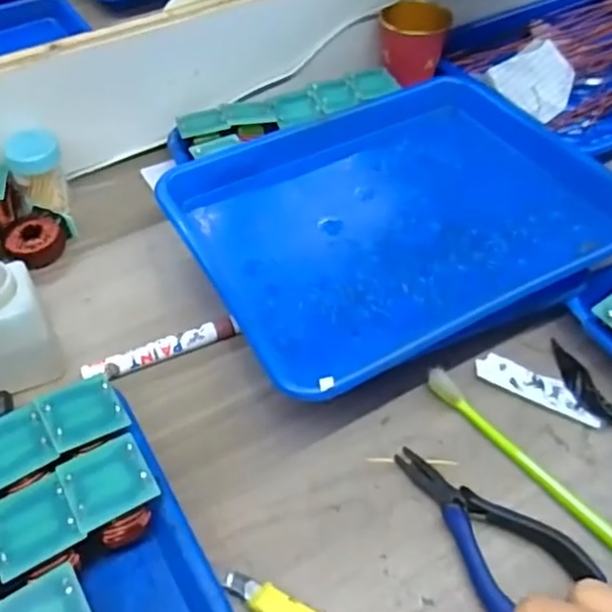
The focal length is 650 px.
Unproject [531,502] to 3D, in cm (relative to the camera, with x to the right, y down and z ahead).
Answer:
(13.7, 12.0, 43.3)

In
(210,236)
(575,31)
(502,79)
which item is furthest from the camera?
(575,31)

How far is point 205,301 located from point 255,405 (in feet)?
0.336

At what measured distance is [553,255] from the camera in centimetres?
51.8

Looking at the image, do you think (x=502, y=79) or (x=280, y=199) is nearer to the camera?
(x=280, y=199)

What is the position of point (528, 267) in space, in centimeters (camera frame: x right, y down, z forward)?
(16.6, -3.0, 51.1)

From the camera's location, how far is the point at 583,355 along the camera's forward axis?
0.503 metres

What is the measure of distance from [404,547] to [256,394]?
0.449 ft

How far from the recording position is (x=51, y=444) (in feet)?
1.254

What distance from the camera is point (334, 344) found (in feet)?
1.502

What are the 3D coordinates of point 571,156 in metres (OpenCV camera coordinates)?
(0.231, -0.132, 0.587)

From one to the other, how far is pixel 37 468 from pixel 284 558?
15.5 cm

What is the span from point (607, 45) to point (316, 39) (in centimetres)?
33.1

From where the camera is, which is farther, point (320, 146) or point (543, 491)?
point (320, 146)

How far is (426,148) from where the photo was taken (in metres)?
0.614

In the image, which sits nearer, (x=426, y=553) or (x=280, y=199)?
(x=426, y=553)

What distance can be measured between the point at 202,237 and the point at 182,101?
0.188 m

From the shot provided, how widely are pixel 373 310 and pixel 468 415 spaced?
9.4 cm

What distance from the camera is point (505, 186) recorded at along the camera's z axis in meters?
0.578

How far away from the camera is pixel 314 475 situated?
434mm

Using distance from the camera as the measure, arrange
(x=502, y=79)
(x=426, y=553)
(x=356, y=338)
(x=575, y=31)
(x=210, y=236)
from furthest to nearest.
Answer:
1. (x=575, y=31)
2. (x=502, y=79)
3. (x=210, y=236)
4. (x=356, y=338)
5. (x=426, y=553)

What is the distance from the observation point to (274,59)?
0.658 m

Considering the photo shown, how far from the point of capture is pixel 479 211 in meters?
0.558
